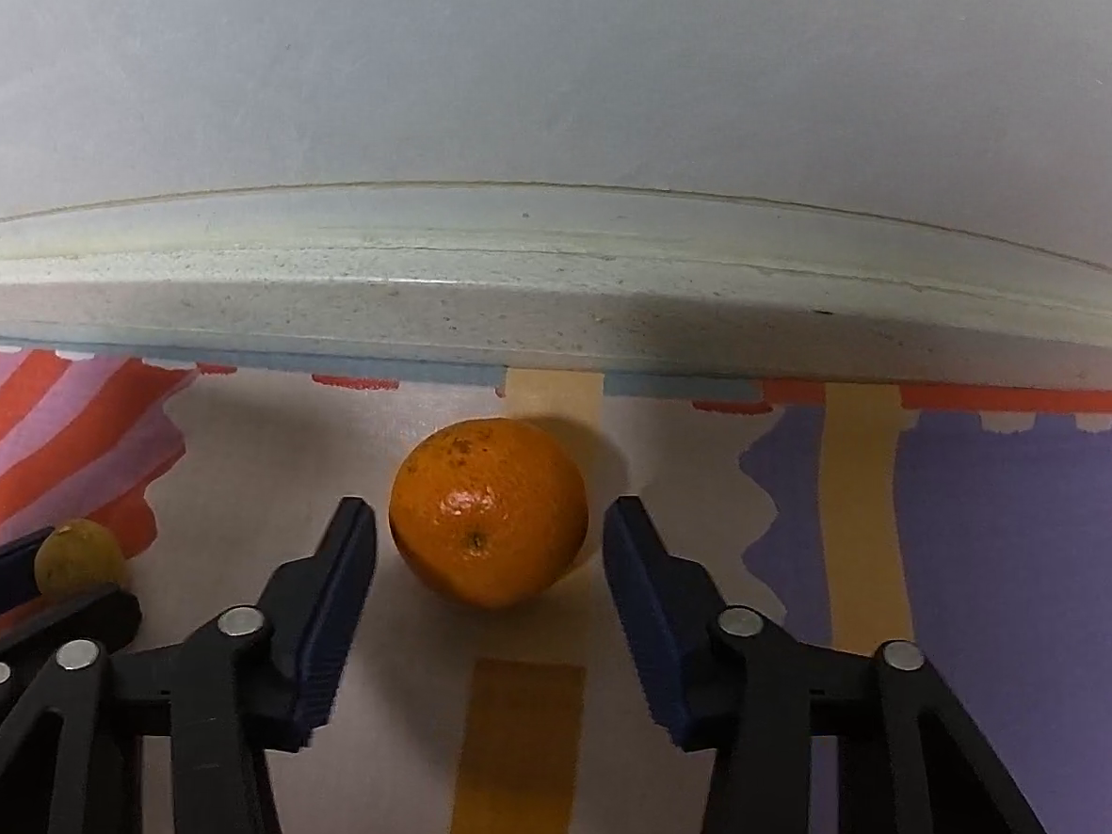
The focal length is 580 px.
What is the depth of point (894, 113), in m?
0.098
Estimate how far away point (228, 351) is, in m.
0.171
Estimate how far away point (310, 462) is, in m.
0.151
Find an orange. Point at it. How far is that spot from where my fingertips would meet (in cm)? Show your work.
Where the fingertips would meet: pixel (494, 515), depth ≈ 12.9 cm
Orange: pixel (489, 499), depth ≈ 10.7 cm
Forward = object depth - fingertip depth = 10.7 - 12.9 = -2.2 cm
Right of the fingertips ≈ -0.1 cm
Down from the fingertips ≈ -0.9 cm
Distance = √(forward² + right² + down²) = √((-2.2)² + (-0.1)² + (-0.9)²) = 2.4 cm
